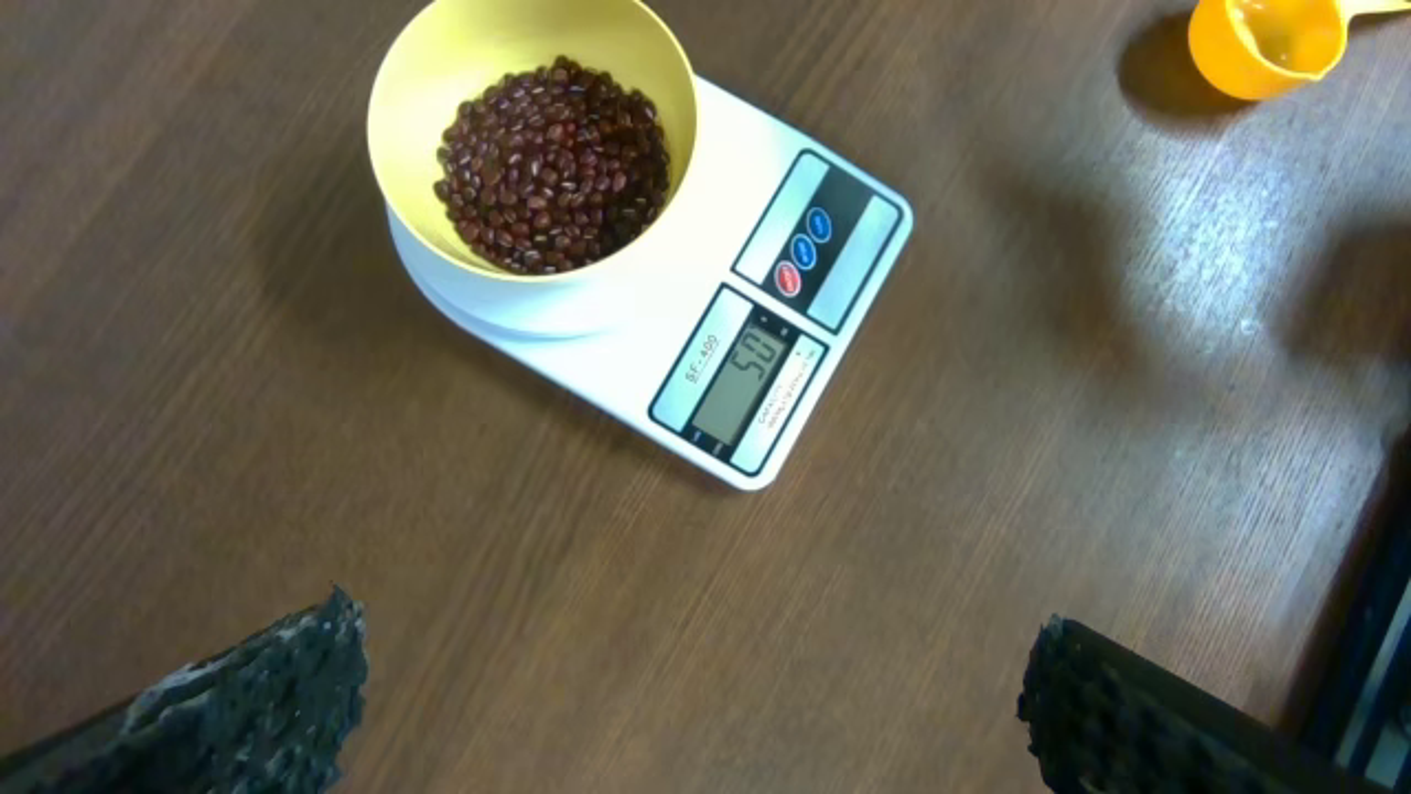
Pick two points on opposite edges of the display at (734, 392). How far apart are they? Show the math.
Real size ≈ 5.2 cm
Edges: (711, 436), (768, 331)
Size in pixels = √((768 - 711)² + (436 - 331)²) = 119 px
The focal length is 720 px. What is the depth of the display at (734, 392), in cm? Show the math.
Distance from the camera = focal length × real size / size in pixels = 720 × 5.2 / 119 = 31.5 cm
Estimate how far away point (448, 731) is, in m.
0.31
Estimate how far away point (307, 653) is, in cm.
8.2
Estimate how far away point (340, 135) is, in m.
0.34
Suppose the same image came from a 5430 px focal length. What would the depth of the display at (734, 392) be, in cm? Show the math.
Distance from the camera = focal length × real size / size in pixels = 5430 × 5.2 / 119 = 237.3 cm
